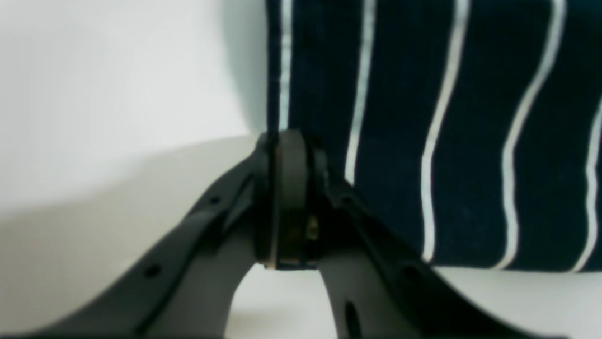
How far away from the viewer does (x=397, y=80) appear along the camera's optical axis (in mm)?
138

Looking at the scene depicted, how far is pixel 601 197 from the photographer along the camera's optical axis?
151 mm

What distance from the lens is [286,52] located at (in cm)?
13.0

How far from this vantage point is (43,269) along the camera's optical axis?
0.125 meters

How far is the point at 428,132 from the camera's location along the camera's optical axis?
0.142m

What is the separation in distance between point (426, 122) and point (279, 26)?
7.9 cm

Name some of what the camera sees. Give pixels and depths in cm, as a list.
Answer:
- t-shirt (454, 106): 14.3 cm

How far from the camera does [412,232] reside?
0.141 metres

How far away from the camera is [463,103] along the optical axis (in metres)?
0.143

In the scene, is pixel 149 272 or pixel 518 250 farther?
pixel 518 250

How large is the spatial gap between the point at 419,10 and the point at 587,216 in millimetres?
125

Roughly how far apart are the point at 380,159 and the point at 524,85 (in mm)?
74

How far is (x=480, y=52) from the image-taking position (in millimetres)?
138

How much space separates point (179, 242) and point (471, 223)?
0.133 meters

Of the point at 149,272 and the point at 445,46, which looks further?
the point at 445,46

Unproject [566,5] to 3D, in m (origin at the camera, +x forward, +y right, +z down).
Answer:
(0.132, 0.112, -0.069)

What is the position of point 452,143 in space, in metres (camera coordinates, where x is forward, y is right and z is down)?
(0.144, 0.070, -0.012)
